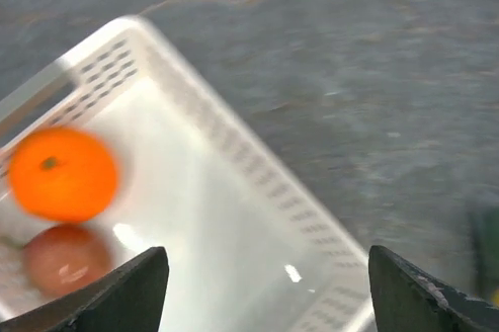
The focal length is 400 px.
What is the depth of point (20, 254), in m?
0.324
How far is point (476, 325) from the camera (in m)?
0.076
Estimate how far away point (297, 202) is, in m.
0.323
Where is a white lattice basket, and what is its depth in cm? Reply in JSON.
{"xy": [269, 274], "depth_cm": 37.5}
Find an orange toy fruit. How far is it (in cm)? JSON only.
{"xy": [62, 173], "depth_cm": 28.2}
